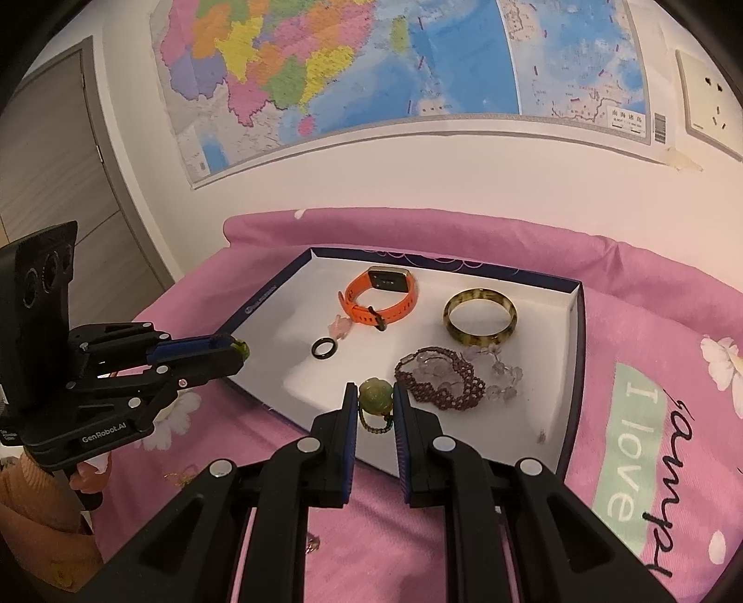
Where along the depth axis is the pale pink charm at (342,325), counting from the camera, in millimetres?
250 millimetres.
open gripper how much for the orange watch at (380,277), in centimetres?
6.8 centimetres.
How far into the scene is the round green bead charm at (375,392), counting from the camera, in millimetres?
121 millimetres.
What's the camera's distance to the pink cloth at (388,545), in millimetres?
121 millimetres.
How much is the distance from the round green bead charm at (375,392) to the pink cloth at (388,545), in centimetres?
9.3 centimetres.
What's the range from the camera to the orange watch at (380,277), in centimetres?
27.3 centimetres.
